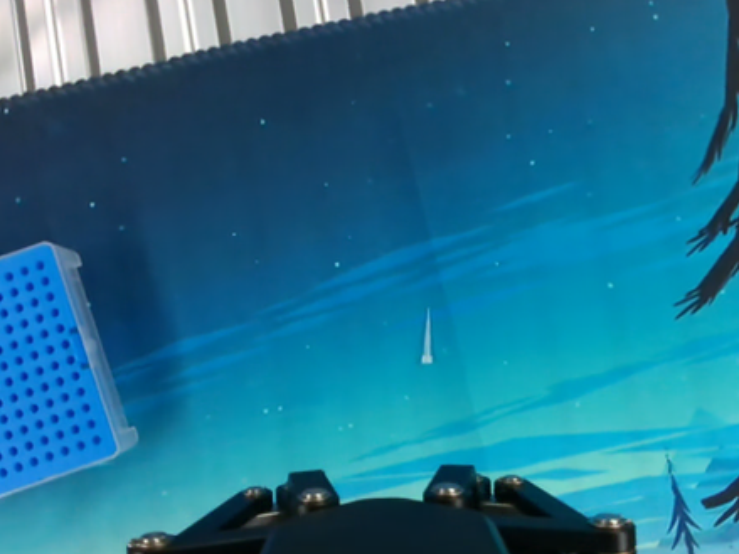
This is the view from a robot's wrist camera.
Would you say pixel (605,314) sits under 30 centimetres away from the camera? Return a boolean.
Answer: false
Is distance camera to pixel (24,347) smaller than 60 centimetres? Return a boolean.
Answer: true
Work out how far pixel (728,526) is from pixel (689,293). Answer in centimeters. Roughly is fine. Spell it out.
Answer: thirteen centimetres
